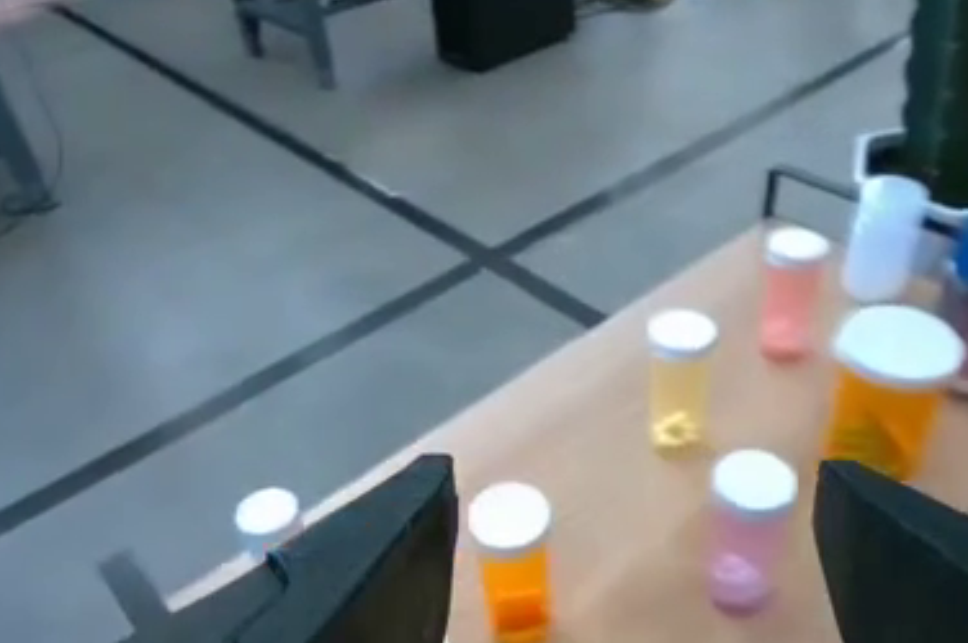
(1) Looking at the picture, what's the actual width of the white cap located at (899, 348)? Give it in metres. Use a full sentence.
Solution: The physical width of the white cap located at (899, 348) comes out to 0.045 metres.
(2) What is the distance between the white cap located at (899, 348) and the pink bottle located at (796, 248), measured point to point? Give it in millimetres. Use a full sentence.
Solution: In the real scene, the white cap located at (899, 348) and the pink bottle located at (796, 248) are separated by 84 millimetres, point to point.
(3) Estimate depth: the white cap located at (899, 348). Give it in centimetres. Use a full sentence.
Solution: From where the picture was taken, the white cap located at (899, 348) is about 31.6 centimetres away.
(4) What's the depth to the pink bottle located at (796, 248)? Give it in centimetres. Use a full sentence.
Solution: The distance from the camera to the pink bottle located at (796, 248) is 38.3 centimetres.
